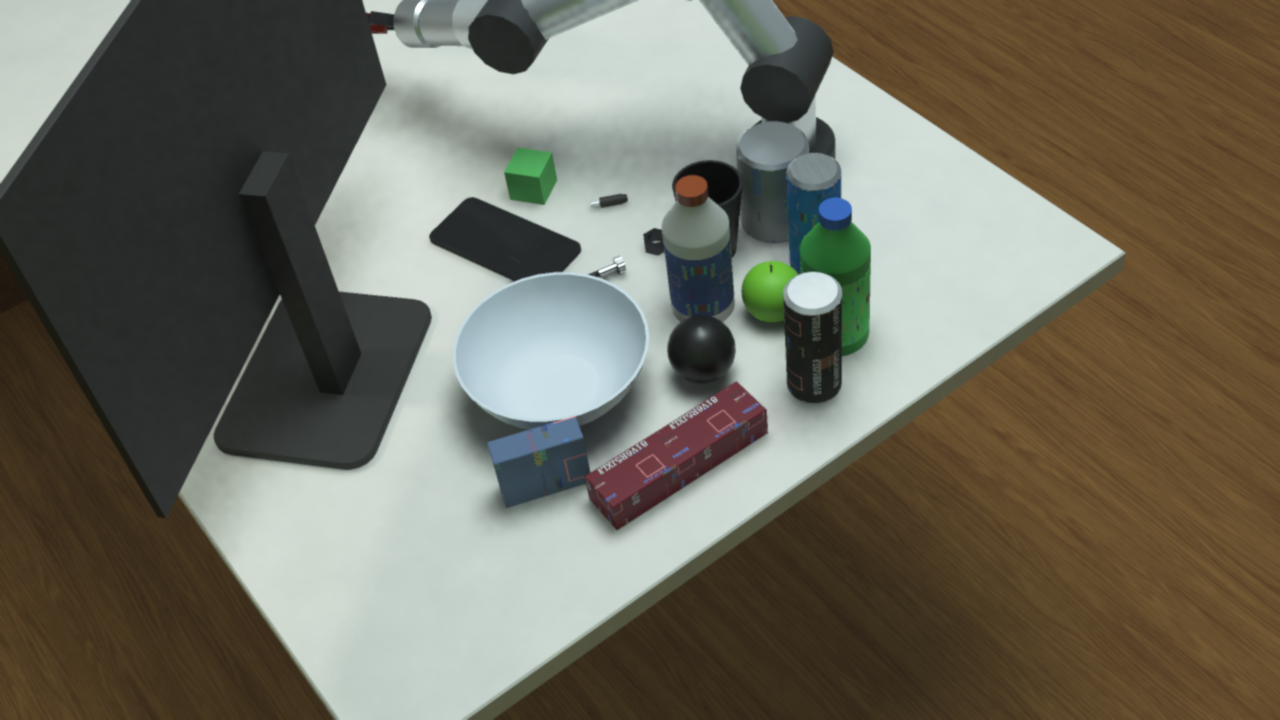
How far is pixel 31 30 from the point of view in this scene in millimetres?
1986

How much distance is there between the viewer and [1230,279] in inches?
96.71

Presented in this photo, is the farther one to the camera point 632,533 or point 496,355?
point 496,355

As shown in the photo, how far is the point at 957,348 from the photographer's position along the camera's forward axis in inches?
58.04

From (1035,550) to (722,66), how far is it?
859 mm

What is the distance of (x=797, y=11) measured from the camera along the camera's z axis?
3034mm

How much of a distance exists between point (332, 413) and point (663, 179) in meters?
0.456

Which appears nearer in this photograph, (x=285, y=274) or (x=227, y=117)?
(x=227, y=117)

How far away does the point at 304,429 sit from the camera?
1477 millimetres

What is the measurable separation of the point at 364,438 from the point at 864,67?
5.643 ft

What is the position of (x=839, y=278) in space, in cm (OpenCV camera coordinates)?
(18.5, -7.5, 139.9)

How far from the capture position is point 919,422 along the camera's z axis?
2.329m

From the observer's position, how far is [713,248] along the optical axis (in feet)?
4.744

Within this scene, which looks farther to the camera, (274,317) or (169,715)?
(169,715)

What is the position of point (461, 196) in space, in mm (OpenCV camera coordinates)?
(-200, -183, 1690)

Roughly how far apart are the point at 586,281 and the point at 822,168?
0.256 meters

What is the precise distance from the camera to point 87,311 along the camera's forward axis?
1.104m
